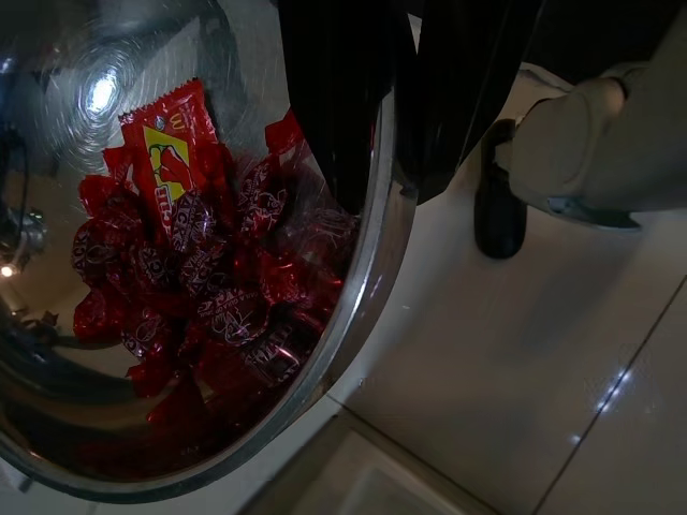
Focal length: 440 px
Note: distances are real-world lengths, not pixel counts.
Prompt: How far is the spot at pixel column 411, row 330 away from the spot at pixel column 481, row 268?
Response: Around 14.3 centimeters.

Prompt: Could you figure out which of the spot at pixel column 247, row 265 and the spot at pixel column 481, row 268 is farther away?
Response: The spot at pixel column 481, row 268.

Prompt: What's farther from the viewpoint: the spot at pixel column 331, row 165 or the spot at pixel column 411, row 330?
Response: The spot at pixel column 411, row 330.

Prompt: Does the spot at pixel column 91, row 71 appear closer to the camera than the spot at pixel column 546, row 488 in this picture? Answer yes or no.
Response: Yes.

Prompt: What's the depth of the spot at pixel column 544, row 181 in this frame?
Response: Around 34.1 centimeters.

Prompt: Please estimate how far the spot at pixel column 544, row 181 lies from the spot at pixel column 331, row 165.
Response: Around 31.1 centimeters.

